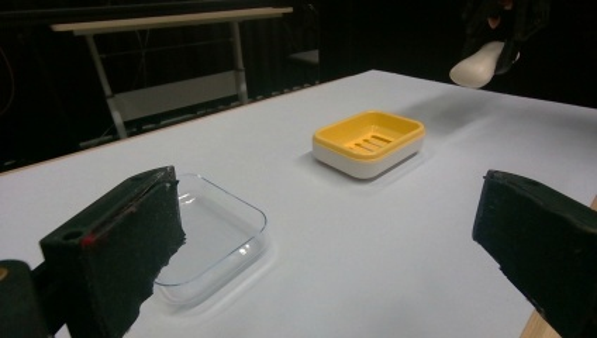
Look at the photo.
Operator: camera distance: point 404,268 less than point 365,210? (Y/N)
Robot: Y
Operator: In this picture, how far from the camera is point 438,27, in mm?
Robot: About 914 millimeters
Operator: For point 180,97 and point 523,303, which is farther from the camera?
Robot: Point 180,97
Operator: Point 487,307 is how far from the camera, in mm?
Robot: About 205 millimeters
Operator: Compute the depth of point 221,57 in camera coordinates. Use mm.
Robot: About 2027 millimeters
Operator: need distance point 221,57 to point 438,27
Use mm.
Robot: About 1487 millimeters
